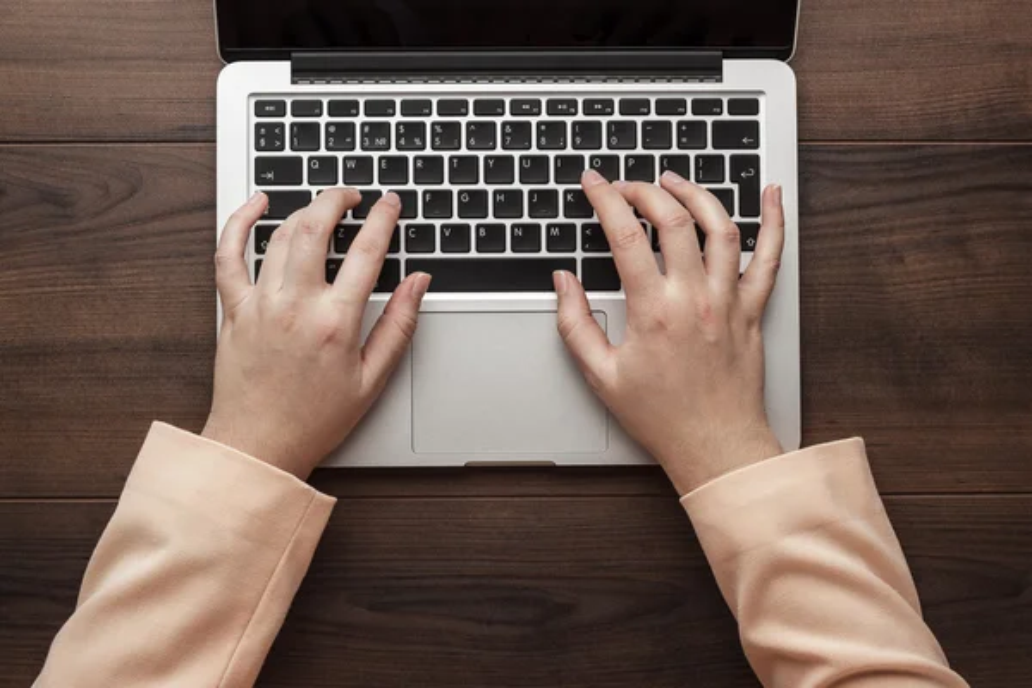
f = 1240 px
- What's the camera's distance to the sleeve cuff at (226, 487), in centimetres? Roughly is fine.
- Roughly 63 centimetres.
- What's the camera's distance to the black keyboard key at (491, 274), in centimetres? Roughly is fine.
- Roughly 67 centimetres.
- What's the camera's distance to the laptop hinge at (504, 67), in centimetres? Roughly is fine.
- Roughly 68 centimetres.
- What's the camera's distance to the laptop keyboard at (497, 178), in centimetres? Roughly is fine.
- Roughly 68 centimetres.
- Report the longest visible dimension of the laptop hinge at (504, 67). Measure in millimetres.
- It comes to about 237 millimetres.
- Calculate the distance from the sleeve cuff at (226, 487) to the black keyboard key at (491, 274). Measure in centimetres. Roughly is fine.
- Approximately 18 centimetres.
